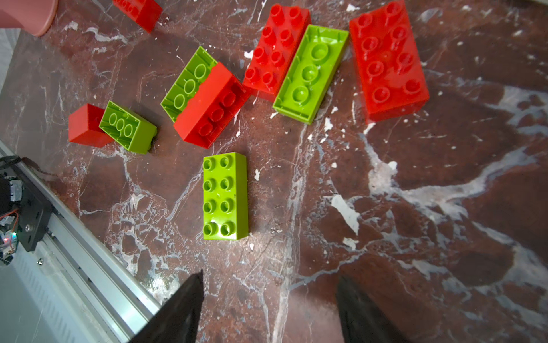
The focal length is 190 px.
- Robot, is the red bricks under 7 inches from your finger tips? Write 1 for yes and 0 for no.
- 1
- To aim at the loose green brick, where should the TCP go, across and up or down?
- Left 1.2 inches, then up 0.2 inches.
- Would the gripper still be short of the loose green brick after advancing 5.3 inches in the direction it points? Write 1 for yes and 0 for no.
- 0
